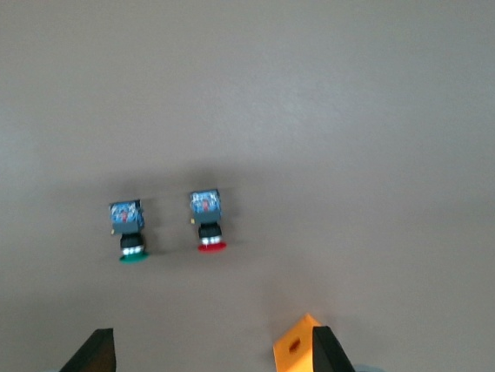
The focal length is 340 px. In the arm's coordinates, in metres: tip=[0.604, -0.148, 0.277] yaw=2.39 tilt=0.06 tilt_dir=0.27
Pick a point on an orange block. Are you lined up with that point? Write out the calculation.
Orange block: pixel (292, 348)
Going straight down, the gripper lands at: (232, 218)
Offset right in the image ≈ 0.078 m
Offset up in the image ≈ -0.167 m
Image right, in the arm's axes = (cos(yaw), sin(yaw)) = (cos(2.39), sin(2.39)) = (-0.731, 0.683)
Image up, in the arm's axes = (-sin(yaw), cos(yaw)) = (-0.683, -0.731)
Move = offset right × image right + offset up × image up = 0.078 × (-0.731, 0.683) + (-0.167) × (-0.683, -0.731) = (0.057, 0.175) m
Goal = tip + move = (0.604, -0.148) + (0.057, 0.175) = (0.661, 0.027) m
Distance to move = √(0.057² + 0.175²) = 0.184 m
Lined up (within 0.02 m)? 0.184 ≥ 0.02, so no
